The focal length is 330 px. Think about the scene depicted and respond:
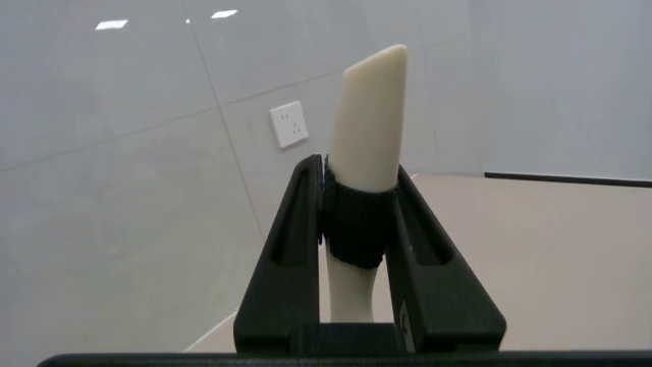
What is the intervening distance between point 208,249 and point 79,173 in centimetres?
22.8

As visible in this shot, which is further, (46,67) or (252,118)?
(252,118)

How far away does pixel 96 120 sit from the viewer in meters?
0.450

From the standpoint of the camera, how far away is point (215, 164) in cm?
57.4

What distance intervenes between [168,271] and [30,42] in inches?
14.37

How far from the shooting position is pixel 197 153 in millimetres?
548

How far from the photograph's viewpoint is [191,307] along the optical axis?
0.592m

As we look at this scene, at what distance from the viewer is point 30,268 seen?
438 mm

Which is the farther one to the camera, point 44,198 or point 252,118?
point 252,118

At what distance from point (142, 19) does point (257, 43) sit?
0.605 feet

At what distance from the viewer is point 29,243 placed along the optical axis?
0.433 meters

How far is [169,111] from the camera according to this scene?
0.507 m

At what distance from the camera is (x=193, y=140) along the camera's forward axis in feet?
1.768

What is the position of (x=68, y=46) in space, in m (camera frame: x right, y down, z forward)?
(-0.330, -0.180, 0.424)

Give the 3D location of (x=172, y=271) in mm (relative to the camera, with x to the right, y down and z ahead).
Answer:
(-259, 141, 560)

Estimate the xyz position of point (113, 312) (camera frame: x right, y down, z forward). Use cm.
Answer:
(-33.2, 19.4, 51.7)

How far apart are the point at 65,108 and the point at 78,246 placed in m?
0.189

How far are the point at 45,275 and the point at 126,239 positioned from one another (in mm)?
104

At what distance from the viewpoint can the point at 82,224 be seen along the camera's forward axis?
18.25 inches

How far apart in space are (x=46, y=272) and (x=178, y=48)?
36.5cm
